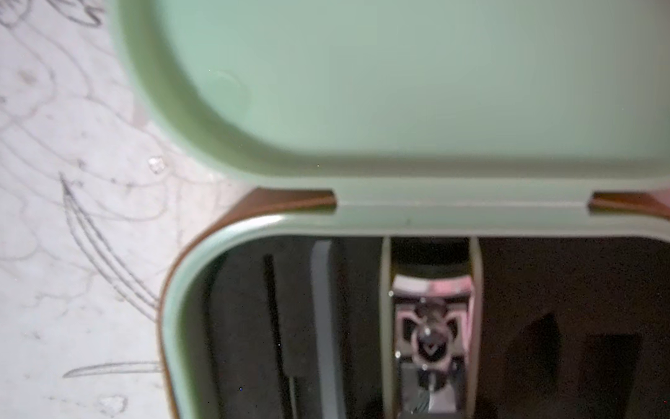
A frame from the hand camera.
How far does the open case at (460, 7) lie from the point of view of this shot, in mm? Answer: The camera is 67mm from the open case at (460, 7).
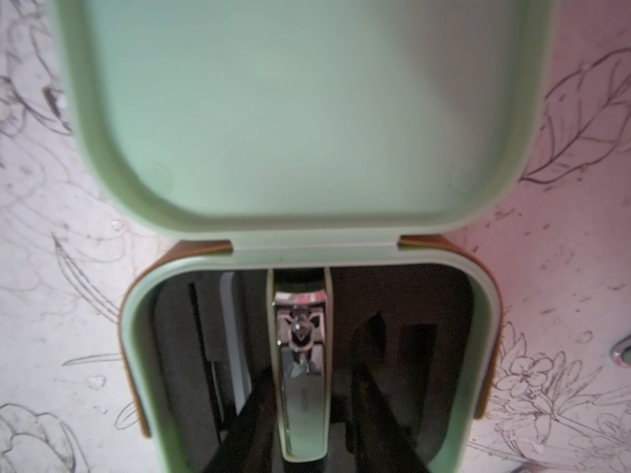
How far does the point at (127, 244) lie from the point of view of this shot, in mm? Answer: The camera is 84mm from the point at (127, 244).
